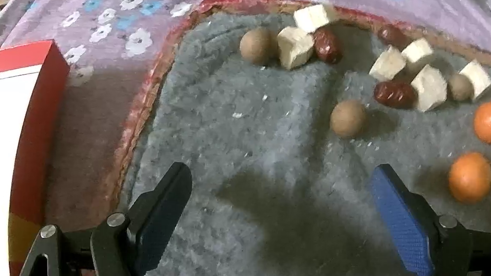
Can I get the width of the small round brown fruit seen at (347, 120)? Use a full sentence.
To grasp the small round brown fruit seen at (347, 120), the gripper must open about 0.020 m.
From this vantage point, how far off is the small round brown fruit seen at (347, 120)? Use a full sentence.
Looking through the camera, the small round brown fruit seen at (347, 120) is about 0.142 m away.
